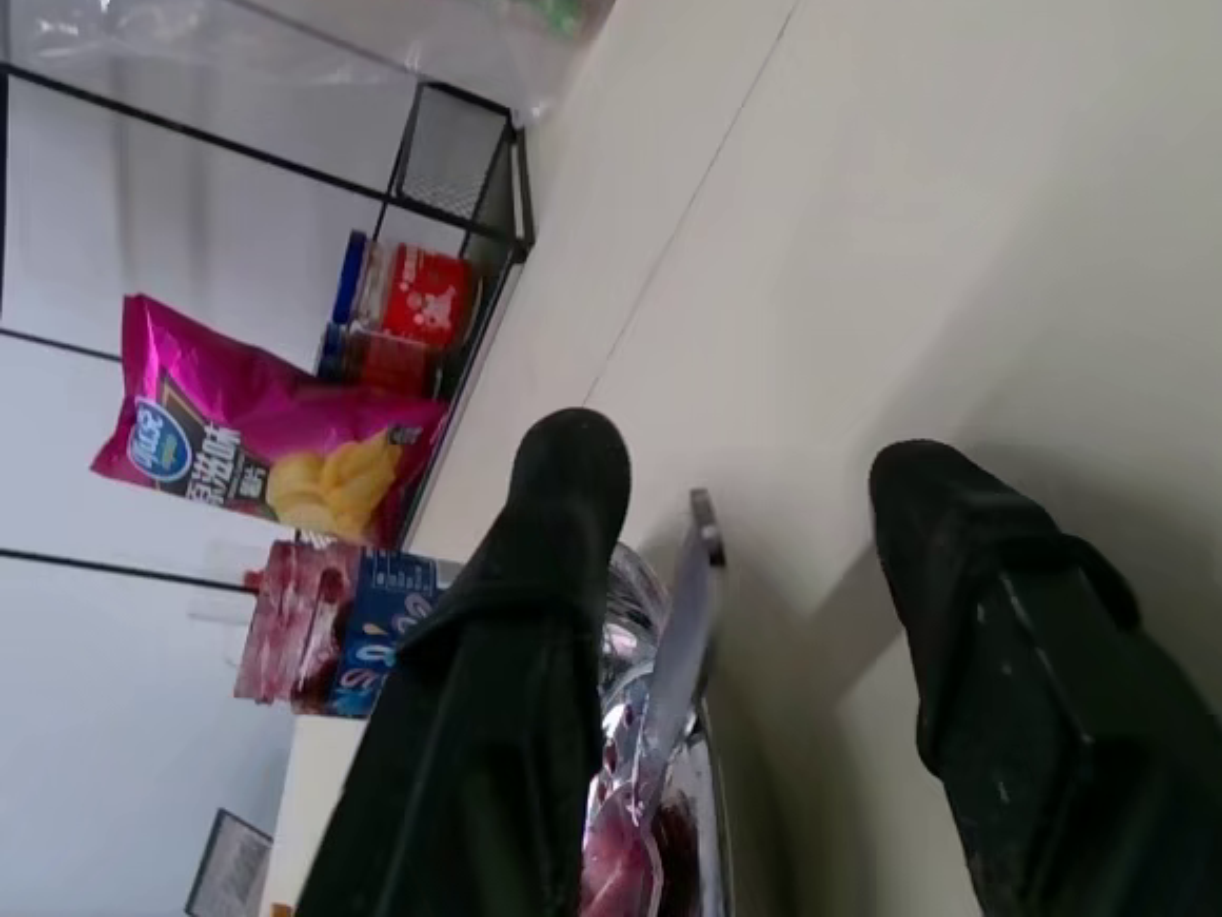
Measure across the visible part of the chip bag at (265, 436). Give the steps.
True size ~ 17.8 cm
Edges: (125, 386), (411, 489)
Size in the image = sqrt((411 - 125)**2 + (489 - 386)**2) = 304 px
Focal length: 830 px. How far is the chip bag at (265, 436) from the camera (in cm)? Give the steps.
Depth = focal length * true size / size in the image = 830 * 17.8 / 304 = 48.6 cm
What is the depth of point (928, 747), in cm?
7.8
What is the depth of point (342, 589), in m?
0.28
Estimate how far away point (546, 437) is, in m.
0.10
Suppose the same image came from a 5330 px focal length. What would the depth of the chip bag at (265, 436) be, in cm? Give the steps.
Depth = focal length * true size / size in the image = 5330 * 17.8 / 304 = 312.1 cm
